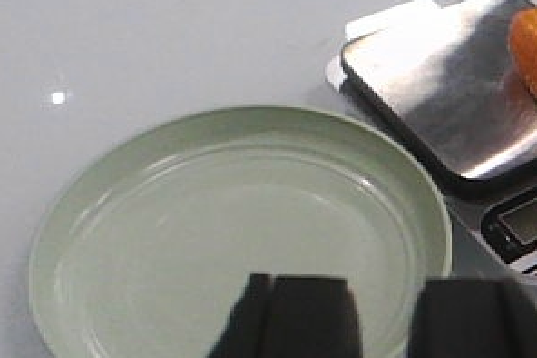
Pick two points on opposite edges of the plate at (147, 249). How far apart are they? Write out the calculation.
Physical span ≈ 19.5 cm
Opposite edges: (30, 290), (447, 214)
Span in pixels = sqrt((447 - 30)^2 + (290 - 214)^2) = 424 px
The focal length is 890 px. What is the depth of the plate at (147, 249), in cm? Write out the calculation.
Distance from the camera = focal length * physical span / span in pixels = 890 * 19.5 / 424 = 40.9 cm
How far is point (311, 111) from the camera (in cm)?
49.3
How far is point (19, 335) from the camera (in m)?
0.41
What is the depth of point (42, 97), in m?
0.55
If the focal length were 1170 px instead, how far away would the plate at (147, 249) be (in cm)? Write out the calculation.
Distance from the camera = focal length * physical span / span in pixels = 1170 * 19.5 / 424 = 53.8 cm
